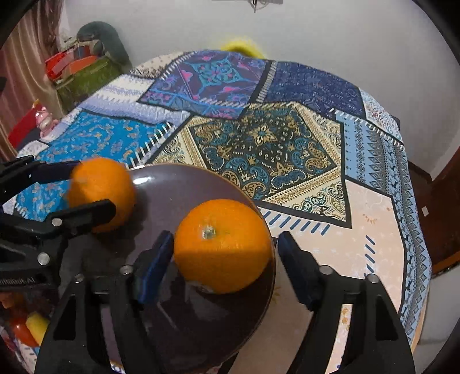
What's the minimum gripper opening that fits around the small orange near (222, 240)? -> Approximately 6.0 cm
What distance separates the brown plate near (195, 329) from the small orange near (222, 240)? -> Approximately 7.1 cm
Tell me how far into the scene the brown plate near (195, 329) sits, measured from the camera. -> Approximately 9.4 cm
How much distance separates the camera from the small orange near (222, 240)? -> Approximately 9.5 cm
